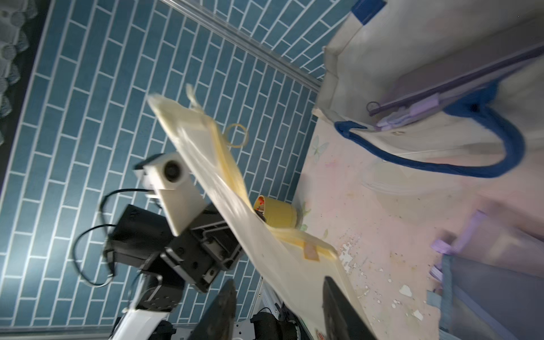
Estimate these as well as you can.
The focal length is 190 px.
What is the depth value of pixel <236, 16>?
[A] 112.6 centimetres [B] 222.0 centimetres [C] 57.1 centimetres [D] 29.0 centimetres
C
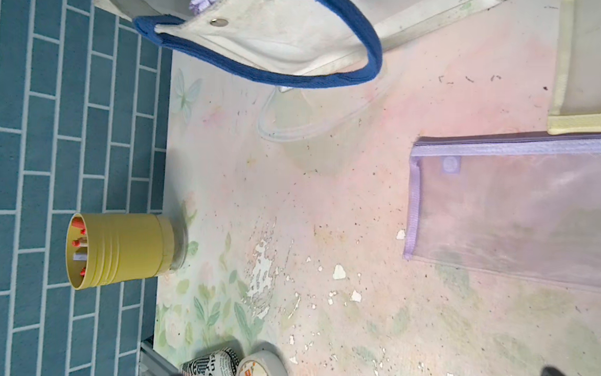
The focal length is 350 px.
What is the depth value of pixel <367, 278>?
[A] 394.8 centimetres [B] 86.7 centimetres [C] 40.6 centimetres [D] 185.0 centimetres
C
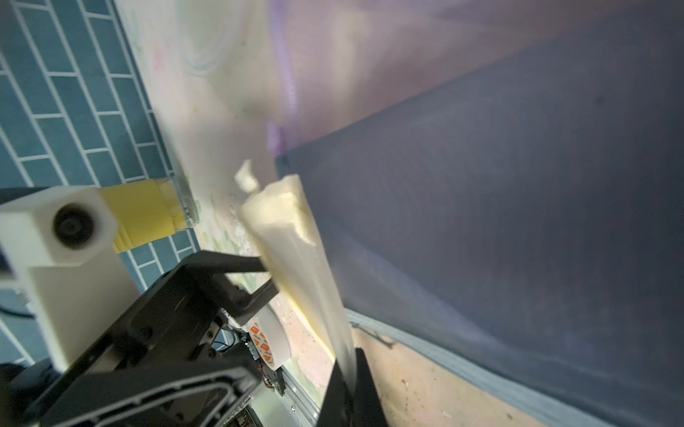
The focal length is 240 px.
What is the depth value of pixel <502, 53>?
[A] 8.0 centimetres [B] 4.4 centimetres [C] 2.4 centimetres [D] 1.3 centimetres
A
